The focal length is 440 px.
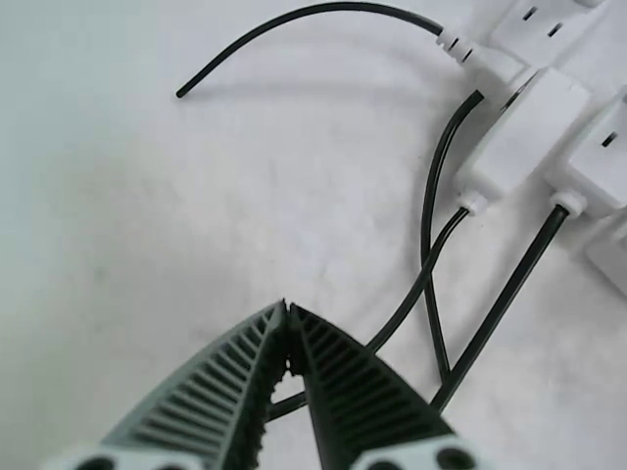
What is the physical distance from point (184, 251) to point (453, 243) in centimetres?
9.9

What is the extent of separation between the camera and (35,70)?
192 mm

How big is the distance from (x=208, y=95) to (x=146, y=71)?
1.15 inches

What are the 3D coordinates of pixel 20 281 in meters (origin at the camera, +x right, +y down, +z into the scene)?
(-0.112, 0.020, 0.177)

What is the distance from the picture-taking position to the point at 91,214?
0.583ft

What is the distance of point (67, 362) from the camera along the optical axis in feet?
0.557

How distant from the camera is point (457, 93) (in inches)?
6.57

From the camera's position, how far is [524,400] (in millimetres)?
146

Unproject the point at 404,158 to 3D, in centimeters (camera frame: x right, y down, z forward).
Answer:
(3.7, -2.7, 16.5)

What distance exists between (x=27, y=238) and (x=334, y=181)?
12.5 cm

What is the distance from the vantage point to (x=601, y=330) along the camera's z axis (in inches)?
5.75

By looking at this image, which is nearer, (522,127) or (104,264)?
(522,127)

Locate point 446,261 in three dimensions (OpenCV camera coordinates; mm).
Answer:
(50, 11, 156)

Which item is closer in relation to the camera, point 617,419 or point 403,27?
point 617,419

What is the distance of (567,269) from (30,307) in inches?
7.77

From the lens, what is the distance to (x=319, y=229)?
0.165m

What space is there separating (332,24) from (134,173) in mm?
98

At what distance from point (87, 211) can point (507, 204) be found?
15.9cm

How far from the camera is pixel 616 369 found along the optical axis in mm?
144

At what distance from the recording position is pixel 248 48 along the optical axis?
0.181 m
